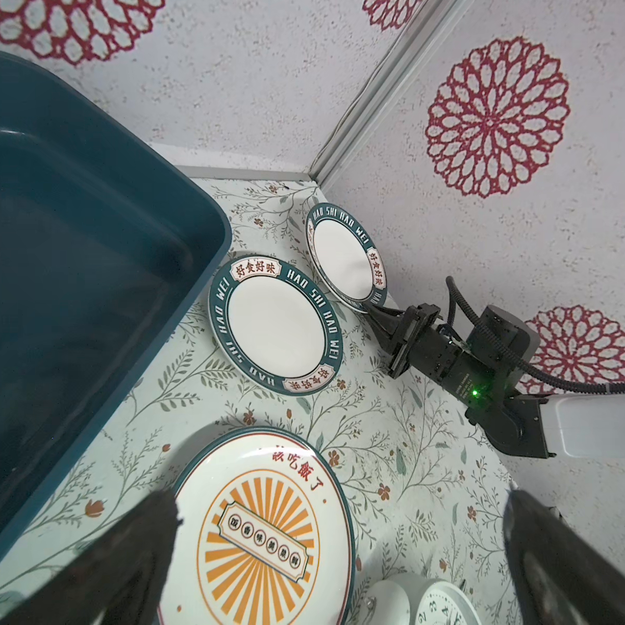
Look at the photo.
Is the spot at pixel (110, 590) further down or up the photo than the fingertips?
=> down
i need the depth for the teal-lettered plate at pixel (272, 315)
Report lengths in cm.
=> about 43.5 cm
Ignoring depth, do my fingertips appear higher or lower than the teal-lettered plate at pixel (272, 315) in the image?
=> lower
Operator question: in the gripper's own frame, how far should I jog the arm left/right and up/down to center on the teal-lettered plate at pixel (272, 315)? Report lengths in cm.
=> left by 7.8 cm, down by 11.4 cm
